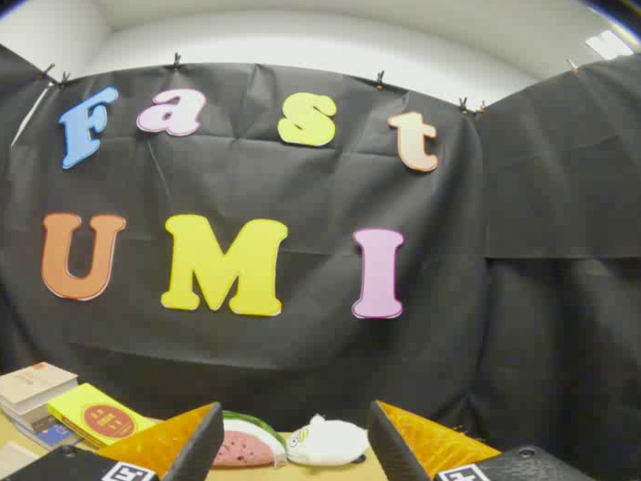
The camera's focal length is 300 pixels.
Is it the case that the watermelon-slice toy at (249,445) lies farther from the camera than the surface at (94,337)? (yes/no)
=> No
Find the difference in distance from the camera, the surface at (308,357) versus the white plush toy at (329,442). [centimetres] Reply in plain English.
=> 30.2 cm.
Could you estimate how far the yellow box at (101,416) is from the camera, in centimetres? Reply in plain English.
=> Somewhere near 41.8 cm.
